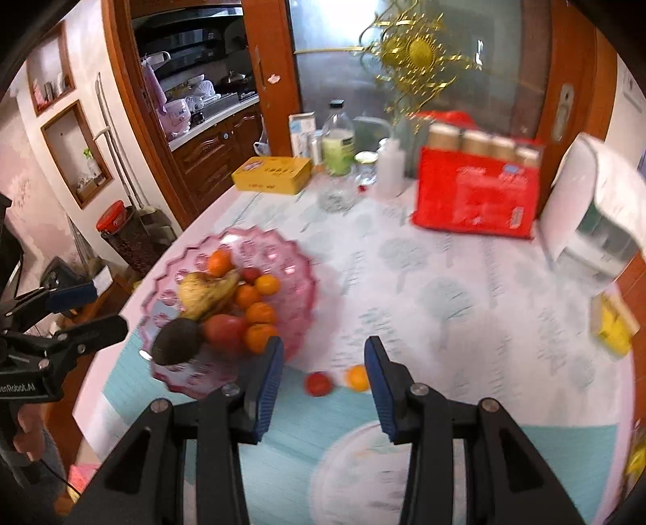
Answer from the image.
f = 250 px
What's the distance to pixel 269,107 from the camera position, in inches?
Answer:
22.5 inches
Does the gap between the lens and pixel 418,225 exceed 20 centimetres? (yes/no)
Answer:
Yes
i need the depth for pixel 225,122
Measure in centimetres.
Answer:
125.7 centimetres
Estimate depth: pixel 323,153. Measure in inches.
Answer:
21.8 inches
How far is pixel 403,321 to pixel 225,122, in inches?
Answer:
62.3 inches
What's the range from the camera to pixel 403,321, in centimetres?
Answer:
34.5 centimetres
